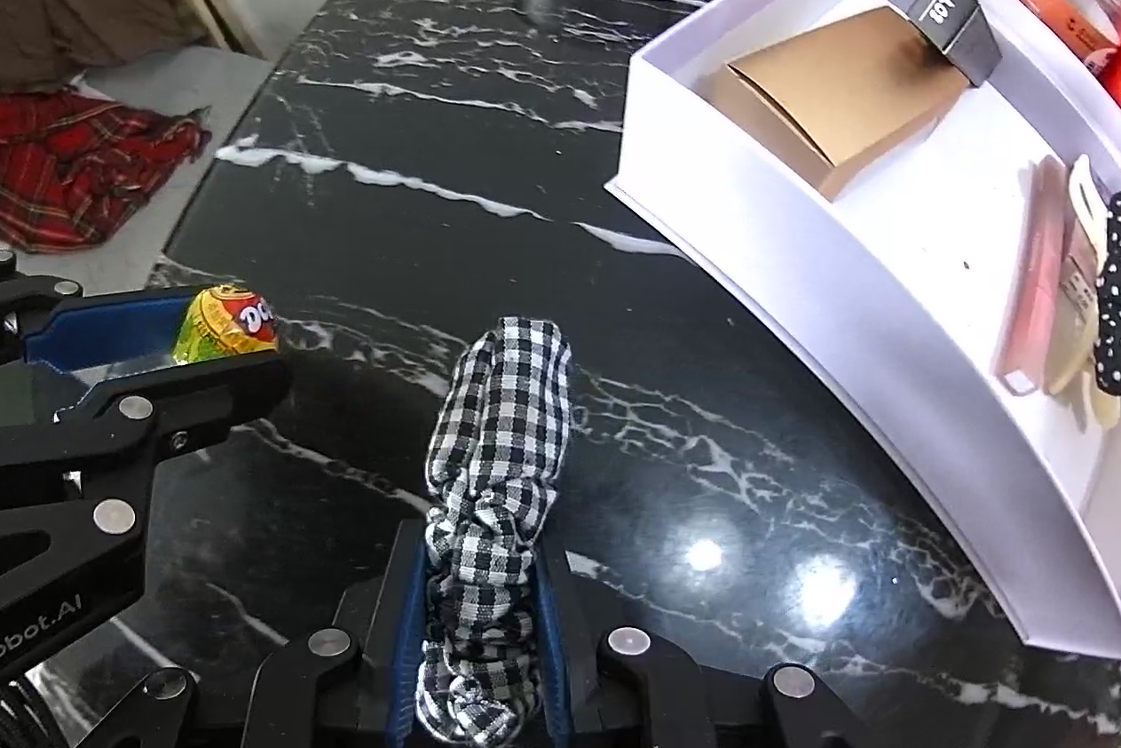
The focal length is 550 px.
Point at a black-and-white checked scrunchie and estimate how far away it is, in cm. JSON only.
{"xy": [500, 443], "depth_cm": 11.0}
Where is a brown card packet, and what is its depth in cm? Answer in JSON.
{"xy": [828, 97], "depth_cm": 11.5}
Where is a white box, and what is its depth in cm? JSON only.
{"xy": [713, 248], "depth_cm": 14.1}
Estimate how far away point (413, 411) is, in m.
0.15
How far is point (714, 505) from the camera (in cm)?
13.6
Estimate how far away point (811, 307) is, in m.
0.12
